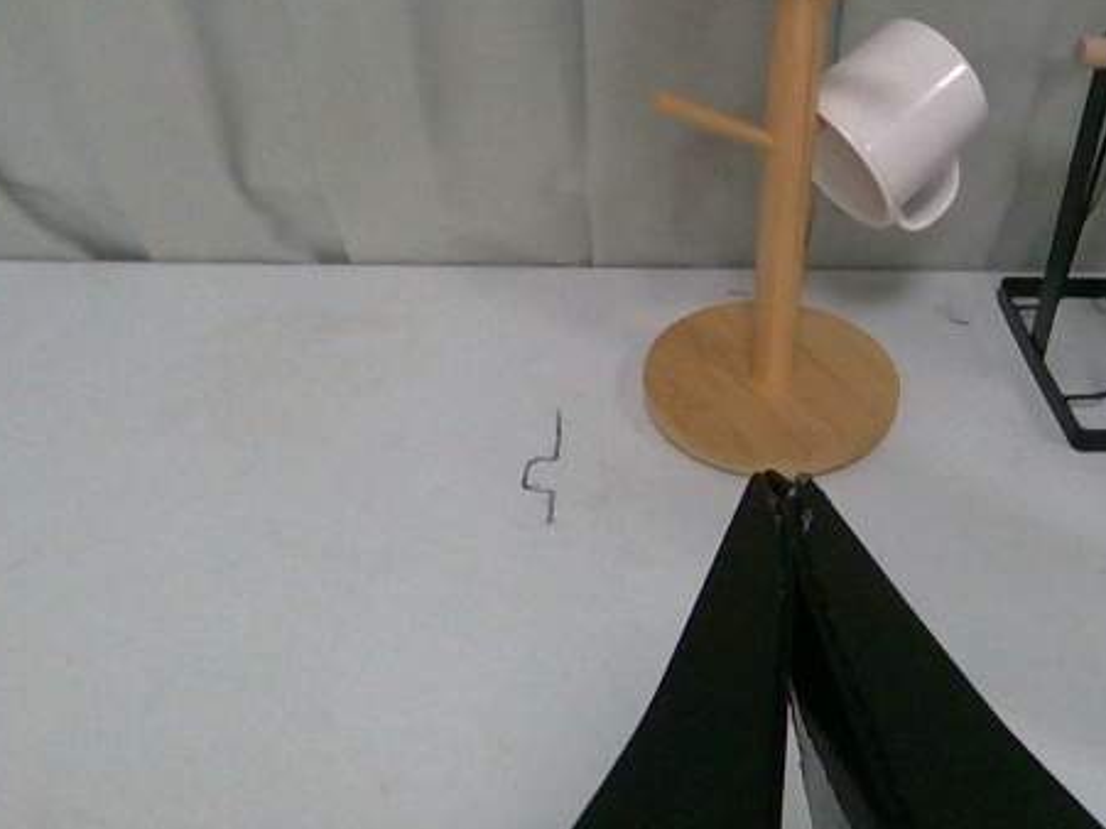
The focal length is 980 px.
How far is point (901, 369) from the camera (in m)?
0.506
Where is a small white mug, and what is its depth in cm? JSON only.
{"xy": [901, 106], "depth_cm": 40.4}
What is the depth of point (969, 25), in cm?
46.8
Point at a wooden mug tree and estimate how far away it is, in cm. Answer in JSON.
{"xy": [758, 383], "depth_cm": 47.2}
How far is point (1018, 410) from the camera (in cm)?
47.9
